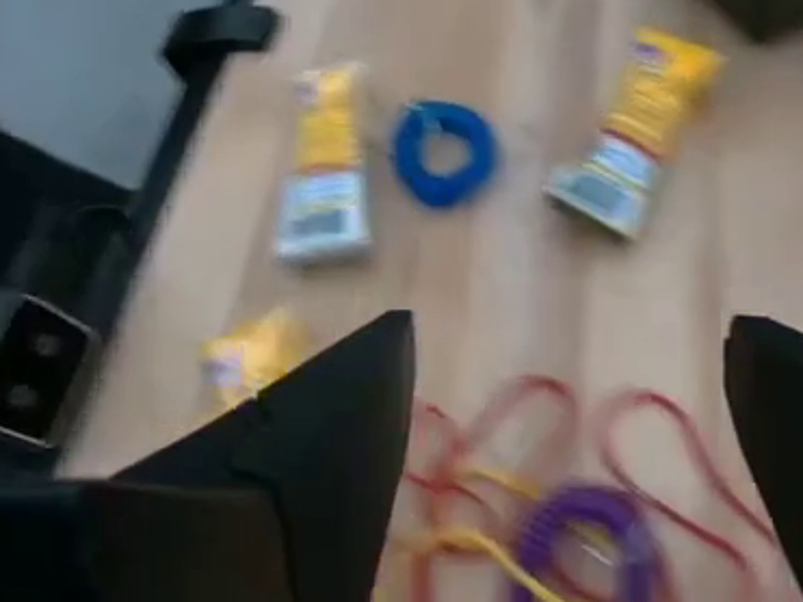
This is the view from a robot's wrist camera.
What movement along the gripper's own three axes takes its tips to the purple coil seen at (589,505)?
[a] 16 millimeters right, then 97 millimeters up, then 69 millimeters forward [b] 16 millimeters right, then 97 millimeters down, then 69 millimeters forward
b
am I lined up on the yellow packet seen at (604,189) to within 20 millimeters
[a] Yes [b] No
b
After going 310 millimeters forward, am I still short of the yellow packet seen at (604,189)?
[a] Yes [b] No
b
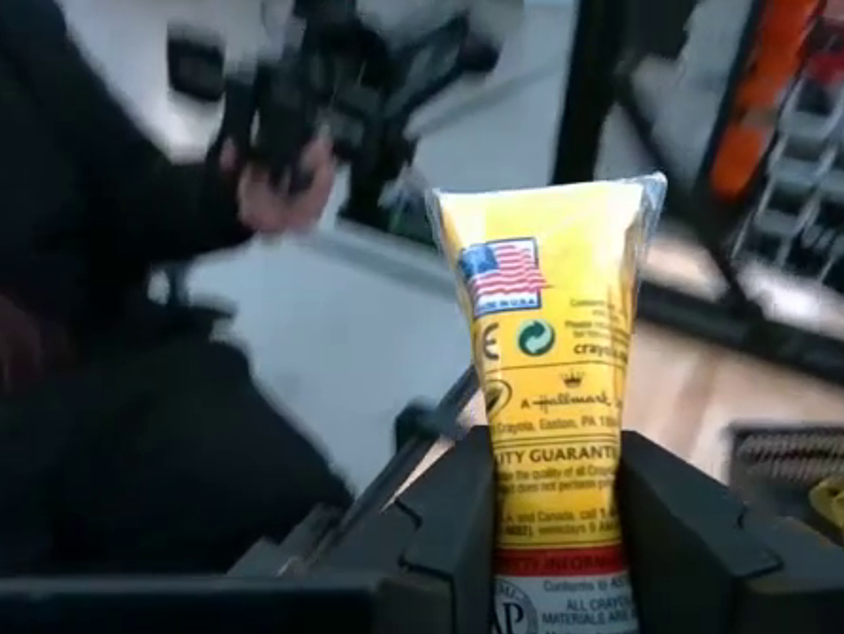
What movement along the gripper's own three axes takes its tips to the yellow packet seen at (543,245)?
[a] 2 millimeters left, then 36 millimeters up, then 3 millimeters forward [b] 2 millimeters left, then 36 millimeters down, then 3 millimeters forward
a
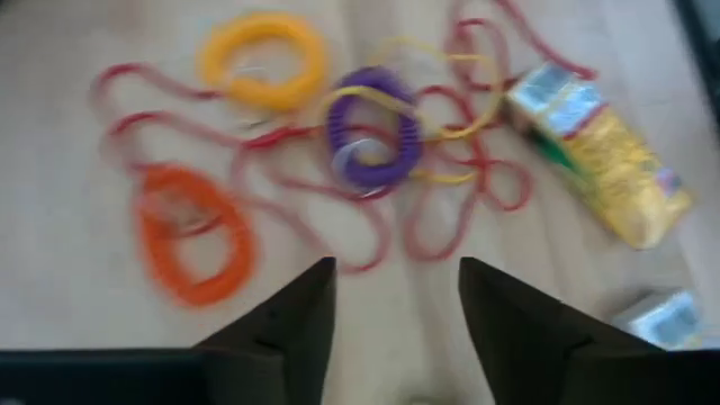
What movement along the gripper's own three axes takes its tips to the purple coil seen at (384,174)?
1 millimeter left, then 13 millimeters up, then 63 millimeters forward
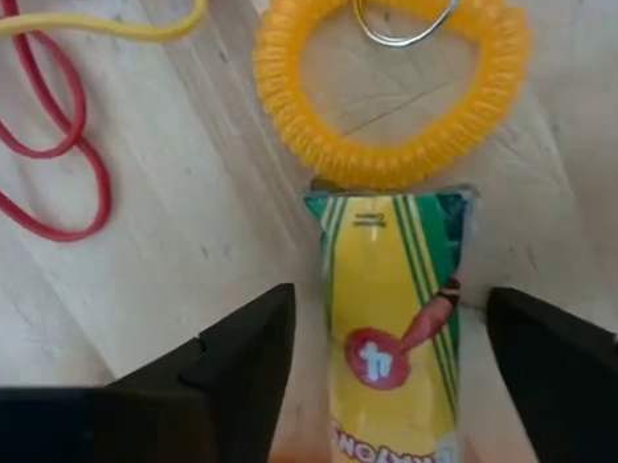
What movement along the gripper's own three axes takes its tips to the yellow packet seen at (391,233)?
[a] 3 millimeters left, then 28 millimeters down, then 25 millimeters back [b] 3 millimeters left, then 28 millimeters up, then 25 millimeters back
b
